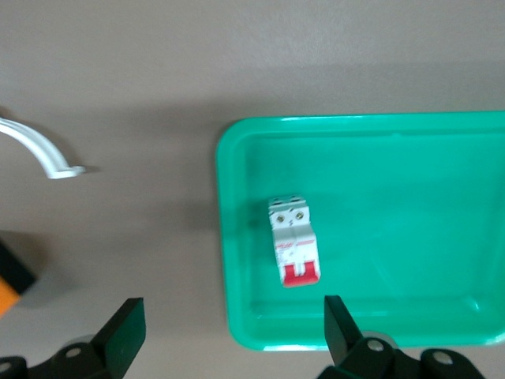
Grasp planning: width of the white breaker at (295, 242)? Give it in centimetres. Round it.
4 centimetres
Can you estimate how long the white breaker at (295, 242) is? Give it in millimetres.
84 millimetres
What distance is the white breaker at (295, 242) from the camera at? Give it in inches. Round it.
10 inches
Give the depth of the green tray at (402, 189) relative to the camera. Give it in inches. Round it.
12 inches
